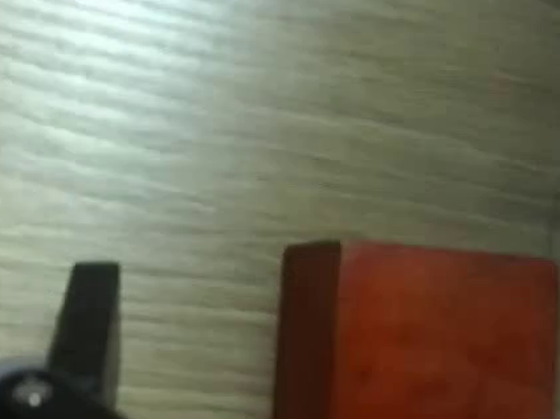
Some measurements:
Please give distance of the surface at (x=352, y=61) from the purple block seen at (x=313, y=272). I can't spot any purple block.
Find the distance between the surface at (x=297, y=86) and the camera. Looks like 0.211 meters.
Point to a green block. No green block in view, so I can't say.
